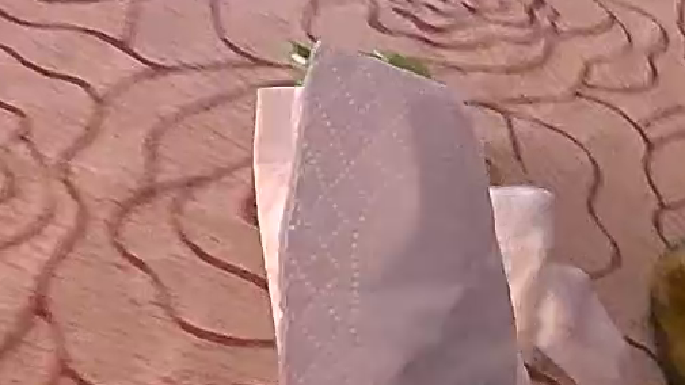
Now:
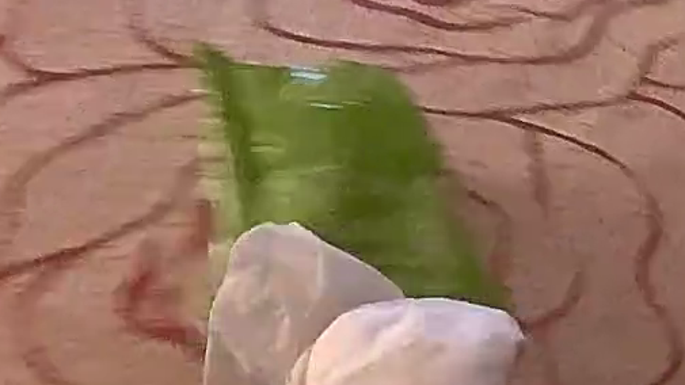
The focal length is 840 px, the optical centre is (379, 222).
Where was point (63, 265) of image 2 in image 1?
[199, 184]
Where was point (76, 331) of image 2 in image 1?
[218, 225]
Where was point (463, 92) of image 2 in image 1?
[459, 89]
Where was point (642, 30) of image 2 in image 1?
[581, 51]
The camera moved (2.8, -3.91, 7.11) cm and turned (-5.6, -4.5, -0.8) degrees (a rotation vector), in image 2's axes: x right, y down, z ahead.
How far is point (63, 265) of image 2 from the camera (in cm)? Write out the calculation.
In image 1: (199, 184)
Lens distortion: too large to triangulate
Estimated depth ≈ 14.6 cm
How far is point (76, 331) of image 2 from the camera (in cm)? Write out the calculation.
In image 1: (218, 225)
Lens distortion: too large to triangulate
Estimated depth ≈ 13.9 cm
